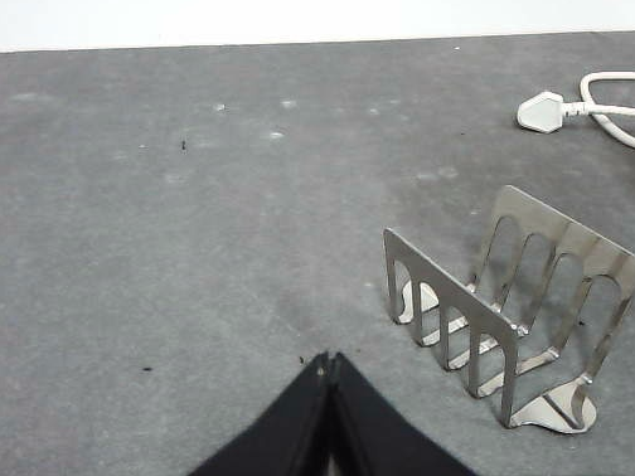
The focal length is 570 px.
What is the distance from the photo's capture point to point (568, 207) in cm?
39.2

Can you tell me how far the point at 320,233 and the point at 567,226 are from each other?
154 millimetres

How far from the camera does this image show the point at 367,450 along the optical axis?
0.284ft

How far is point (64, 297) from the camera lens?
31.2 cm

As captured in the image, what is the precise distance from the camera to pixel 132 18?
672 millimetres

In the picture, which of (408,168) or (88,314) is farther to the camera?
(408,168)

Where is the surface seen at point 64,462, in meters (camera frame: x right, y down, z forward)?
(-0.101, 0.090, 0.229)

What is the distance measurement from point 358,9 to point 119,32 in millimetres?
281

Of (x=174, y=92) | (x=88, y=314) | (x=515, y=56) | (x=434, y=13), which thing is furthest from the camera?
(x=434, y=13)

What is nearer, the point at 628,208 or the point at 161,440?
the point at 161,440

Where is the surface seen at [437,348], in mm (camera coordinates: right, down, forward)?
(60, 55, 280)

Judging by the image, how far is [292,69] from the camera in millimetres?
624

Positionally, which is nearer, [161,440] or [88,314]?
[161,440]

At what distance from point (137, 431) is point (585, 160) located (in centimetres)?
38.2

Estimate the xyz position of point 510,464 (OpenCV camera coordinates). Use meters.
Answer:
(0.078, 0.091, 0.227)

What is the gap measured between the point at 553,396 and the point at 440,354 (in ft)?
0.175

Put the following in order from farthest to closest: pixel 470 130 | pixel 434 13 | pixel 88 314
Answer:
pixel 434 13
pixel 470 130
pixel 88 314

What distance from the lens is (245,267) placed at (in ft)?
1.098

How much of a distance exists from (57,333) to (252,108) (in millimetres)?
302

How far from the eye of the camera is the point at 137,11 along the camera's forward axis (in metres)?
0.669

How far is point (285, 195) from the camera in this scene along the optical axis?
0.403 meters

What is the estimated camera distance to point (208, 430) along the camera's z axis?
24.1cm

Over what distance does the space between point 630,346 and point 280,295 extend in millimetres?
181
